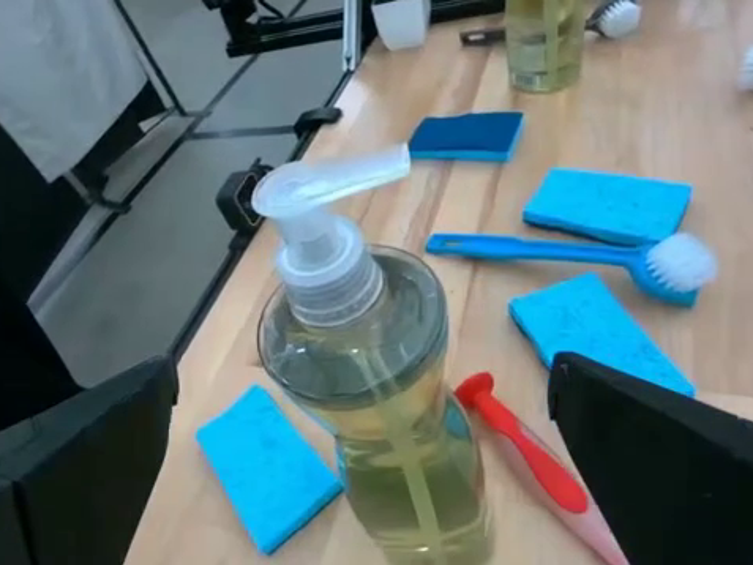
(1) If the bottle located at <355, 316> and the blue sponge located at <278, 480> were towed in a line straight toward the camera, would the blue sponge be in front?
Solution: no
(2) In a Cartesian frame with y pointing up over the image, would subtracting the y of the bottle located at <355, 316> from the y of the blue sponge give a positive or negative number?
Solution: negative
